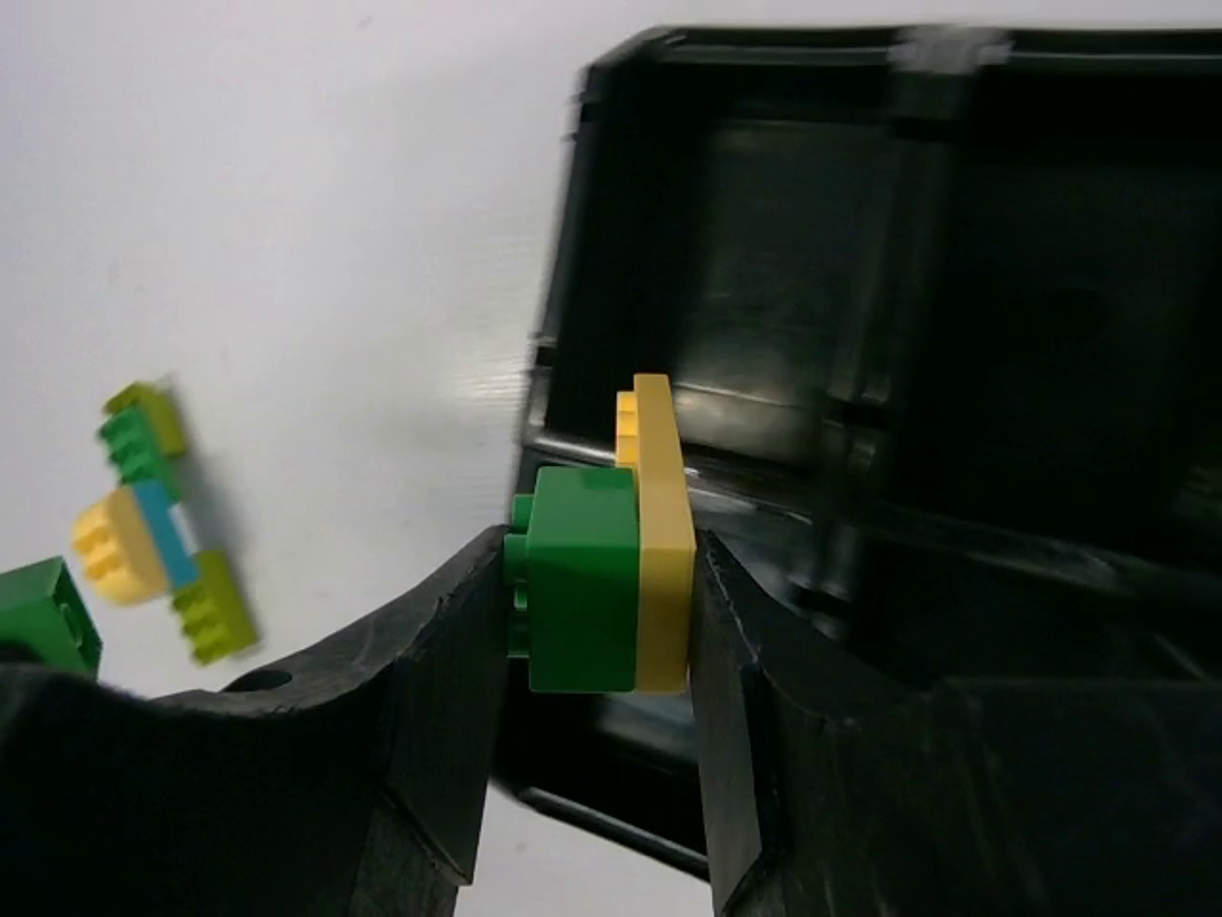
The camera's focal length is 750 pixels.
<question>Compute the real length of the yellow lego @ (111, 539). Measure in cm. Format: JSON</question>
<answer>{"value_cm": 5.8}</answer>
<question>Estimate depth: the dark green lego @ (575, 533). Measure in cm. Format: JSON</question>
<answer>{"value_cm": 13.2}</answer>
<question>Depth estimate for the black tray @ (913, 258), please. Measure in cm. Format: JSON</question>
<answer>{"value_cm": 22.9}</answer>
